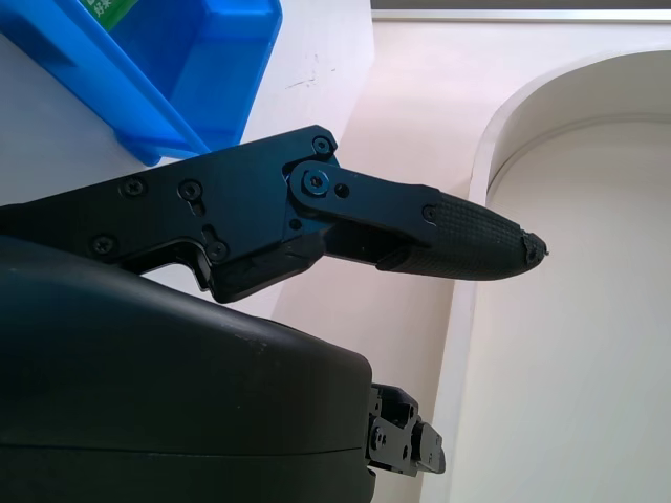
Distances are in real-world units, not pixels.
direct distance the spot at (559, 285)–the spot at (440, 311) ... 25 cm
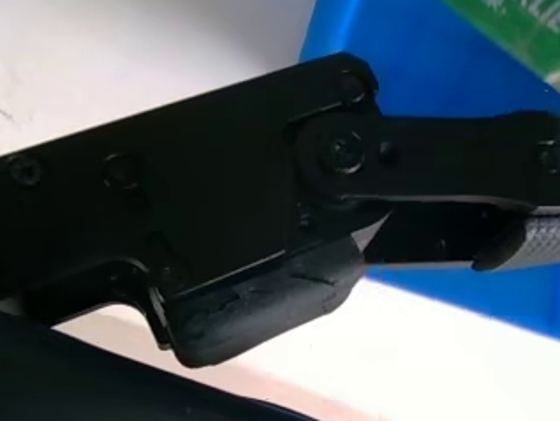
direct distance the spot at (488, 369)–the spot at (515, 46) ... 33 cm
